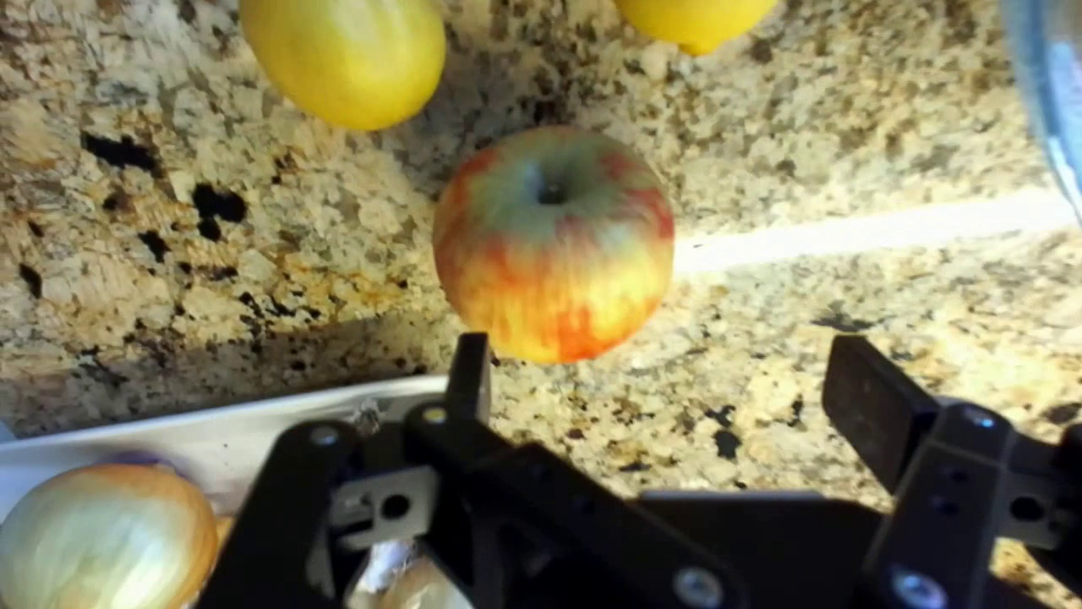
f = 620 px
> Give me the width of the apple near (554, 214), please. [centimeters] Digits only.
7
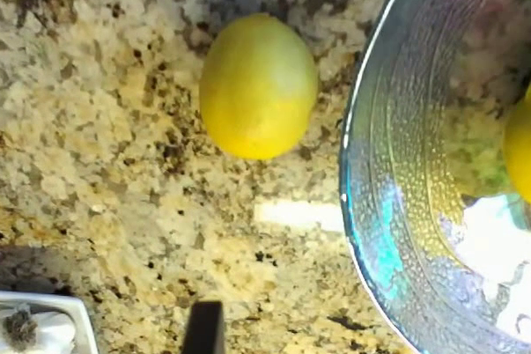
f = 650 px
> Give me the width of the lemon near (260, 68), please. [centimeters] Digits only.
6
